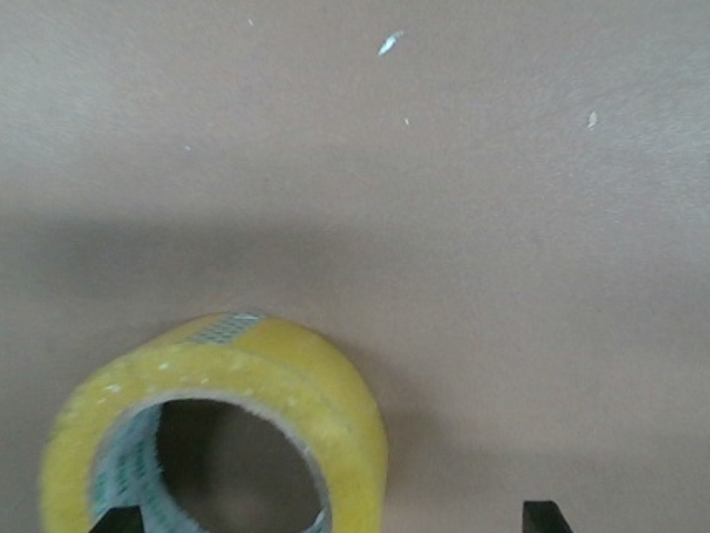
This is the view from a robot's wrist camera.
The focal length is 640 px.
Question: Give me the depth of the tape at pixel (216, 487). I need it in centimeters. No need to be exact.
Answer: The depth is 24 centimeters.

Question: Distance of the surface at (83, 256) relative to the tape at pixel (216, 487) (centimeters)? No need to be exact.
Answer: Close to 10 centimeters.

Question: Please tell me the depth of the surface at (34, 316) as seen from the camera. I need it in centimeters. No need to be exact.
Answer: About 24 centimeters from the camera.

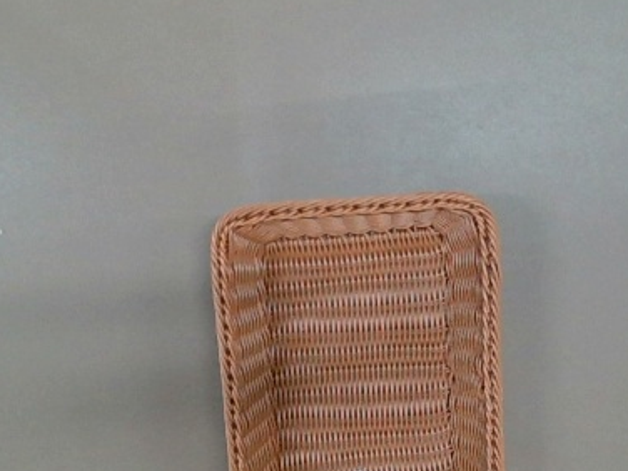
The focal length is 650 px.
Question: Give me the depth of the wicker basket at pixel (361, 396). I need it in centimeters. No need to be exact.
Answer: The depth is 60 centimeters.

Question: Distance of the wicker basket at pixel (361, 396) relative to the surface at (172, 368) (centimeters)? No need to be exact.
Answer: Close to 18 centimeters.

Question: Please tell me the depth of the surface at (483, 376) as seen from the camera. I need it in centimeters. No need to be exact.
Answer: About 54 centimeters from the camera.

